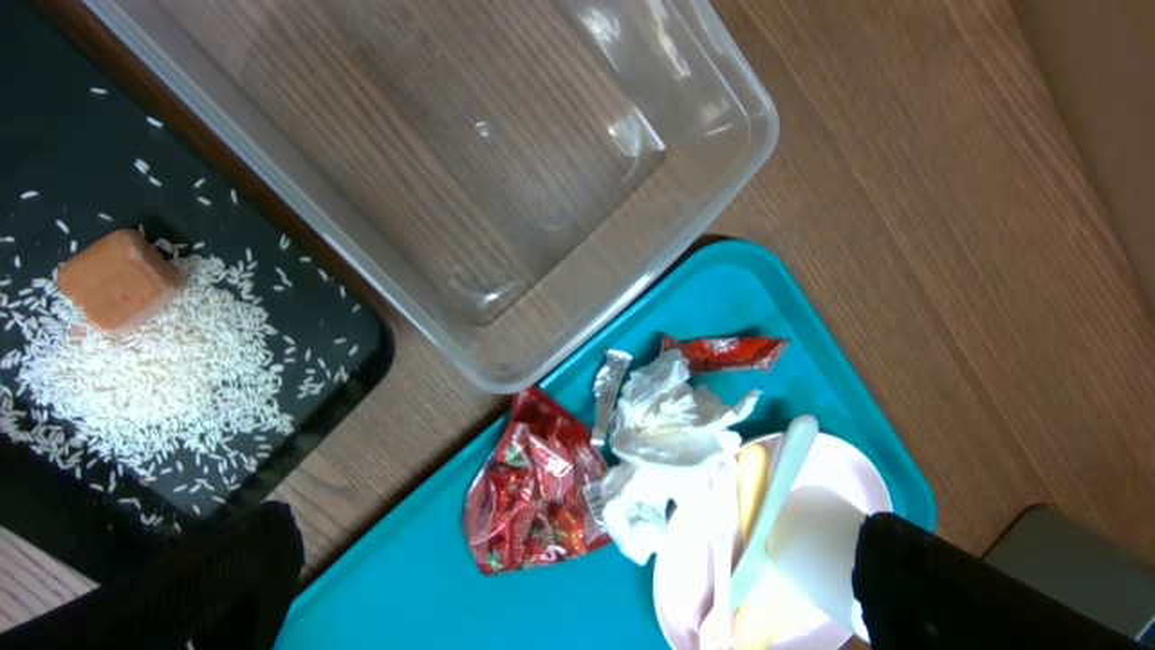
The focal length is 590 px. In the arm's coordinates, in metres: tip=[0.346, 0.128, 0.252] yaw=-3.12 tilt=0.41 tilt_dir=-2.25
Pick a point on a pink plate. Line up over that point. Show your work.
Pink plate: pixel (840, 470)
Spot straight below the gripper: (473, 349)
Gap right in the image ≈ 0.257 m
Gap up in the image ≈ -0.108 m
Image right, in the arm's axes = (cos(yaw), sin(yaw)) = (cos(-3.12), sin(-3.12)) = (-1.000, -0.022)
Image up, in the arm's axes = (-sin(yaw), cos(yaw)) = (0.022, -1.000)
Move = gap right × image right + gap up × image up = 0.257 × (-1.000, -0.022) + (-0.108) × (0.022, -1.000) = (-0.259, 0.102) m
Goal = tip + move = (0.346, 0.128) + (-0.259, 0.102) = (0.087, 0.230) m
Distance to move = √((-0.259)² + 0.102²) = 0.278 m
Already lined up (within 0.02 m)? 0.278 ≥ 0.02, so no
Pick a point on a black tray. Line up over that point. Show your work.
Black tray: pixel (78, 132)
Spot straight below the gripper: (473, 349)
Gap right in the image ≈ -0.178 m
Gap up in the image ≈ 0.096 m
Image right, in the arm's axes = (cos(yaw), sin(yaw)) = (cos(-3.12), sin(-3.12)) = (-1.000, -0.022)
Image up, in the arm's axes = (-sin(yaw), cos(yaw)) = (0.022, -1.000)
Move = gap right × image right + gap up × image up = -0.178 × (-1.000, -0.022) + 0.096 × (0.022, -1.000) = (0.180, -0.092) m
Goal = tip + move = (0.346, 0.128) + (0.180, -0.092) = (0.526, 0.036) m
Distance to move = √(0.180² + (-0.092)²) = 0.202 m
Already lined up (within 0.02 m)? 0.202 ≥ 0.02, so no
